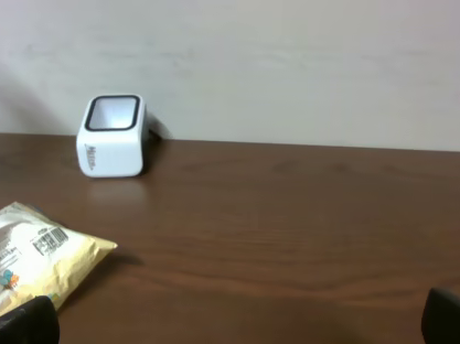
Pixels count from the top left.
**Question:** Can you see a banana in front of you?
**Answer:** No, there is no banana in view.

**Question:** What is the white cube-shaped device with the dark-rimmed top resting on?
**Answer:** It is resting on a dark brown wooden surface.

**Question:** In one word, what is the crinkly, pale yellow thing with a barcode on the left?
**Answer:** Packet

**Question:** In the direction the fingers point, how far is the spot at [111, 135] ahead of the jaws?
**Answer:** 39.4 centimeters

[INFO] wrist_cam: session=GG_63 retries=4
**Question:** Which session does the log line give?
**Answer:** Session GG_63

